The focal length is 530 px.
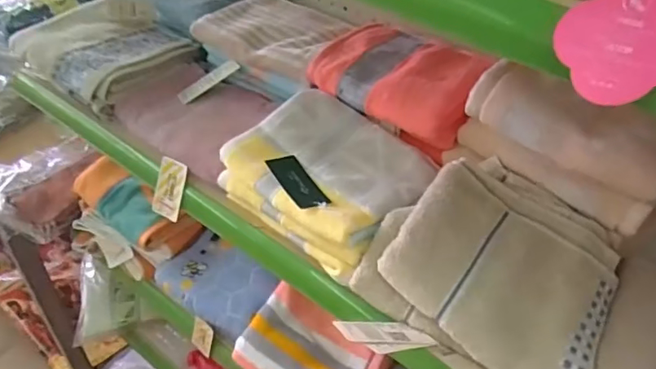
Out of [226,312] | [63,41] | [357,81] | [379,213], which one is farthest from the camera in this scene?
[226,312]

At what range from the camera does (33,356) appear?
1357 millimetres

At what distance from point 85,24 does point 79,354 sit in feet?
2.726

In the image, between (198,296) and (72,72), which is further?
(198,296)

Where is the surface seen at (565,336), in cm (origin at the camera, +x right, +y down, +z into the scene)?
(19.1, 12.2, 42.8)

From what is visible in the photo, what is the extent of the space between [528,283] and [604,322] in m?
0.073

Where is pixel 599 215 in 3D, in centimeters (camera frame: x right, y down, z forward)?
(26.0, 3.0, 50.9)

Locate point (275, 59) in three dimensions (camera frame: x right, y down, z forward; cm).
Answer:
(-6.6, -16.0, 67.0)

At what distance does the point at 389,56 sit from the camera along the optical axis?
2.116ft

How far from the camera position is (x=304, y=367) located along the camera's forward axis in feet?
2.384

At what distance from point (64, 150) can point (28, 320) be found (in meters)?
0.688

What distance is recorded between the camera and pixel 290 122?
590 mm

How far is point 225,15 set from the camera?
0.742 meters

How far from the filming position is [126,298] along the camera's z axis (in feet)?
3.821

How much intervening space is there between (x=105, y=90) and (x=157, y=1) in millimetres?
196

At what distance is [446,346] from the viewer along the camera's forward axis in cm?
44.8

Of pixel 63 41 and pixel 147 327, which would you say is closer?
pixel 63 41

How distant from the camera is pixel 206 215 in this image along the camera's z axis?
61.0 cm

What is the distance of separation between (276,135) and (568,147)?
0.964 ft

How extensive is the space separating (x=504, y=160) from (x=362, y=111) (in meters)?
0.168

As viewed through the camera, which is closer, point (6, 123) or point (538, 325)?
point (538, 325)

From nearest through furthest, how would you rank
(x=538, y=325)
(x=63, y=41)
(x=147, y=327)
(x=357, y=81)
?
(x=538, y=325) < (x=357, y=81) < (x=63, y=41) < (x=147, y=327)

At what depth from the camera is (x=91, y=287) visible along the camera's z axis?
3.910 ft
